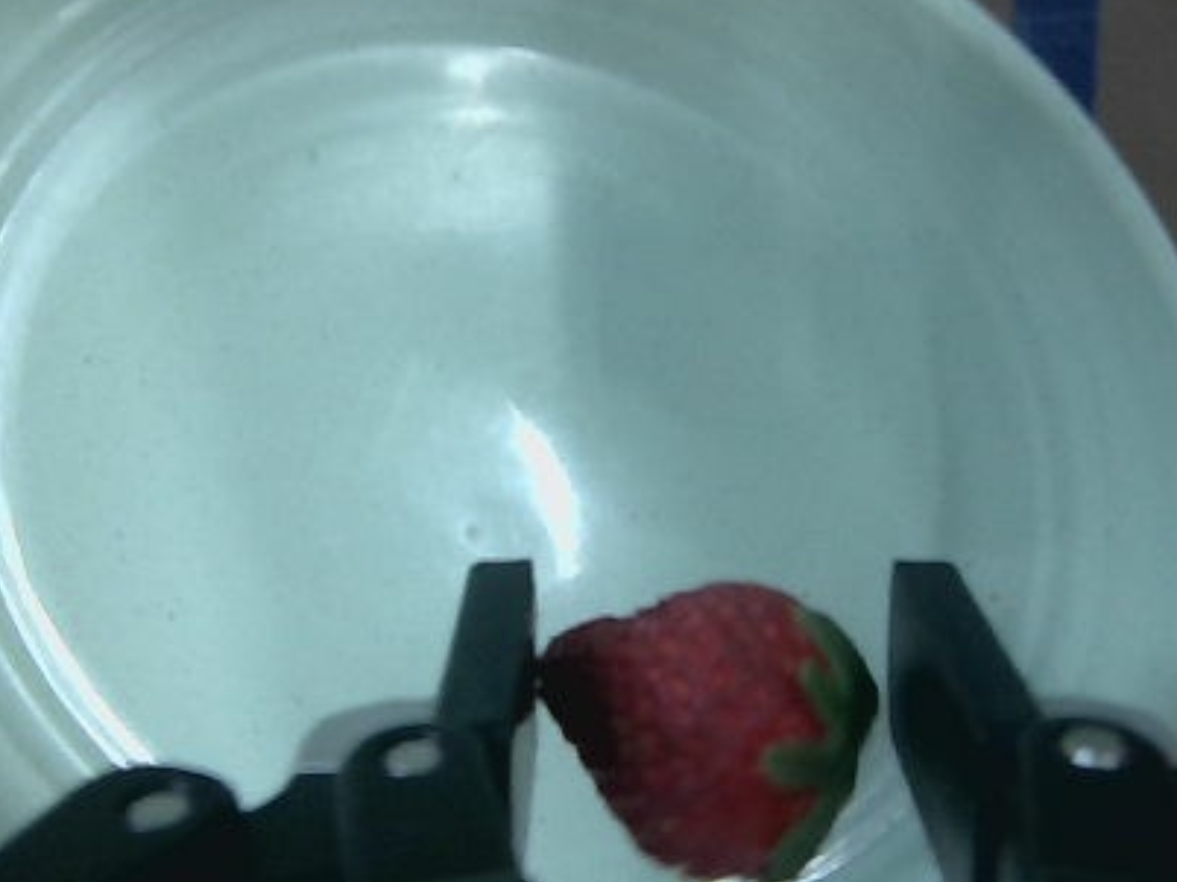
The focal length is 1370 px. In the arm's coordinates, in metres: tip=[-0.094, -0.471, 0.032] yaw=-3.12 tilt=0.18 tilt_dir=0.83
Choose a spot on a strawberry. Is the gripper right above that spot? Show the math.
Strawberry: at (715, 710)
Going straight down, the gripper lands at: (716, 644)
Gap right in the image ≈ 0.001 m
Gap up in the image ≈ 0.005 m (measured parallel to the ground, though from here the point appears below the landing spot)
Image right, in the arm's axes = (cos(yaw), sin(yaw)) = (cos(-3.12), sin(-3.12)) = (-1.000, -0.022)
Image up, in the arm's axes = (-sin(yaw), cos(yaw)) = (0.022, -1.000)
Move = gap right · image right + gap up · image up = 0.001 · (-1.000, -0.022) + 0.005 · (0.022, -1.000) = (-0.001, -0.005) m
New position = tip + move = (-0.094, -0.471) + (-0.001, -0.005) = (-0.095, -0.476) m
Distance to move = √((-0.001)² + (-0.005)²) = 0.005 m
Lined up (within 0.02 m)? 0.005 < 0.02, so yes
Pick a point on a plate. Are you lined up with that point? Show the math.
Plate: at (344, 191)
Going straight down, the gripper lands at: (716, 644)
Gap right in the image ≈ -0.050 m
Gap up in the image ≈ 0.047 m
Image right, in the arm's axes = (cos(yaw), sin(yaw)) = (cos(-3.12), sin(-3.12)) = (-1.000, -0.022)
Image up, in the arm's axes = (-sin(yaw), cos(yaw)) = (0.022, -1.000)
Move = gap right · image right + gap up · image up = -0.050 · (-1.000, -0.022) + 0.047 · (0.022, -1.000) = (0.051, -0.046) m
New position = tip + move = (-0.094, -0.471) + (0.051, -0.046) = (-0.043, -0.517) m
Distance to move = √(0.051² + (-0.046)²) = 0.069 m
Lined up (within 0.02 m)? 0.069 ≥ 0.02, so no
